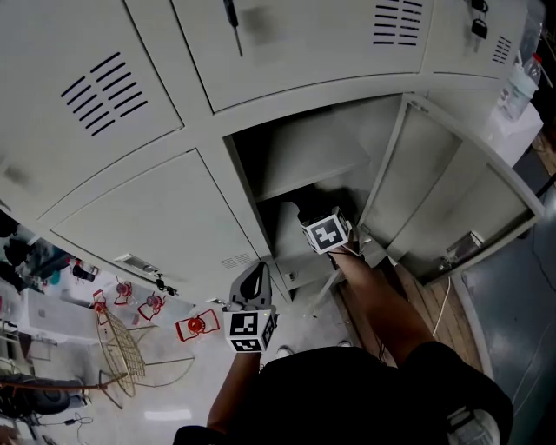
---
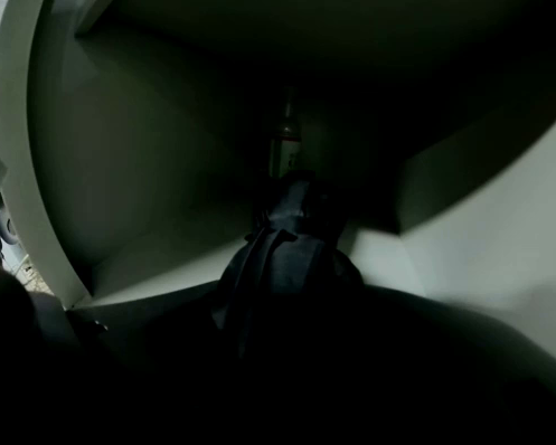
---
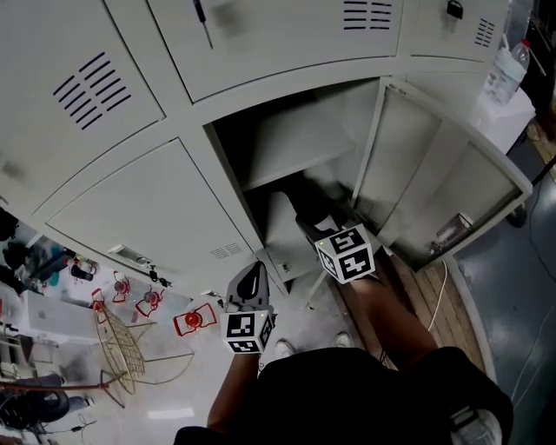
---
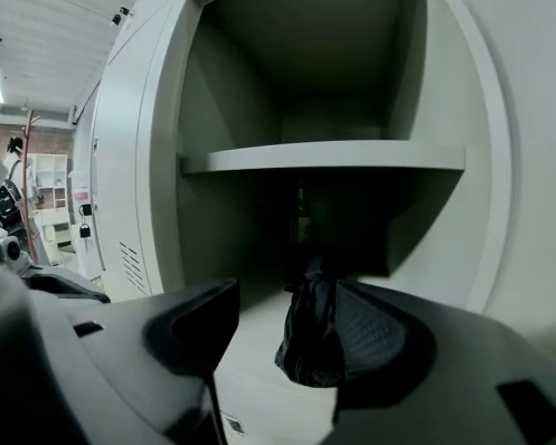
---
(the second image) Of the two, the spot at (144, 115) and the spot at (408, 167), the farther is the spot at (408, 167).
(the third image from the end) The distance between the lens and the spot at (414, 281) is 14.1cm.
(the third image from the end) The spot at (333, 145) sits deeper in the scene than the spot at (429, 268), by 18.5cm.
